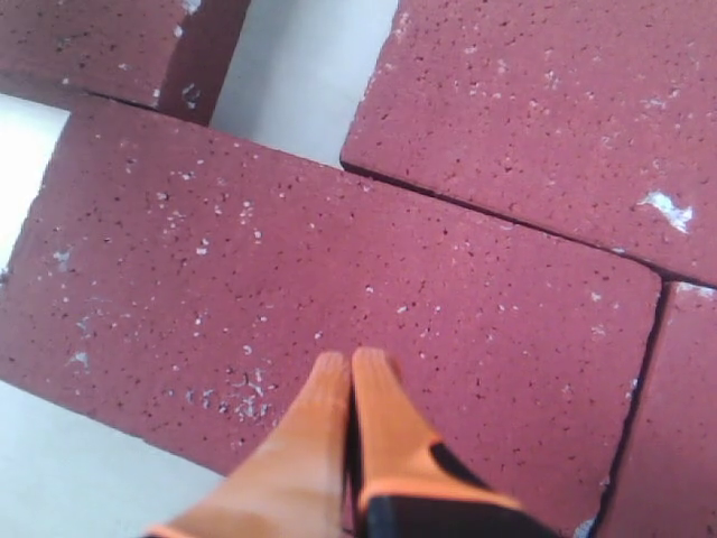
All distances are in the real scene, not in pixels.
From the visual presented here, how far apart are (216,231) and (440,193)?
8.6 cm

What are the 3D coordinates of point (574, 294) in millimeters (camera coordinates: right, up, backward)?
(75, -17, -192)

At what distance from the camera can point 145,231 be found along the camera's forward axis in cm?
21.5

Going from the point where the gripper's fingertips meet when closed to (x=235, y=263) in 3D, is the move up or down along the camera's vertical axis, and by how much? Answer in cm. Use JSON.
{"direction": "up", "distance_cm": 2.5}

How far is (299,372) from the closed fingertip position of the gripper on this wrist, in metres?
0.083

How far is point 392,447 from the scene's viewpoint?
0.079 meters

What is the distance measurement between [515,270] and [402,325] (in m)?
0.044

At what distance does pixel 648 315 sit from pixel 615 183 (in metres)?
0.047

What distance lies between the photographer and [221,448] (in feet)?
0.652

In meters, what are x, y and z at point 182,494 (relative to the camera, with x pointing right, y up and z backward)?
(-0.076, -0.109, -0.243)

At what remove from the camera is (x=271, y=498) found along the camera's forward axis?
6.6cm

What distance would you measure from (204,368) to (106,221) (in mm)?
70

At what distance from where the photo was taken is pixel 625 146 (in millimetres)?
197

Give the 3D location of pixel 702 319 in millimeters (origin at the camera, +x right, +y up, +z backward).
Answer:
(114, -24, -184)

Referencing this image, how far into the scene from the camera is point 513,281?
7.68 inches

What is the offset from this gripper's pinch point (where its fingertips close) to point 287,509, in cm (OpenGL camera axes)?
(-0.7, 0.2, 5.7)

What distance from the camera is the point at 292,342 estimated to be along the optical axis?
7.92 inches

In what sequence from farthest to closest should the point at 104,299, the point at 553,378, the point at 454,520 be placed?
the point at 104,299
the point at 553,378
the point at 454,520

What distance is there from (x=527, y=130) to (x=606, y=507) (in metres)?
0.130

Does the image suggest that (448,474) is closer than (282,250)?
Yes

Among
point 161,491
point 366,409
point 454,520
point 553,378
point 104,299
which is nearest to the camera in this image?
point 454,520

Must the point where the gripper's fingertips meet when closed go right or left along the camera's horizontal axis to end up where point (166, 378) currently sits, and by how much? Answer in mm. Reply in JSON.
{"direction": "left", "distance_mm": 70}

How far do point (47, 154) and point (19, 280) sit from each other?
8.7cm

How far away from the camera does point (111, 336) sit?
0.688 feet

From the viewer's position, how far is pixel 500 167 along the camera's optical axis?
7.96 inches

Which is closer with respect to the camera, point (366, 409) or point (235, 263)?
point (366, 409)

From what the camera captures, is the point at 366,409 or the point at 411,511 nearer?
the point at 411,511
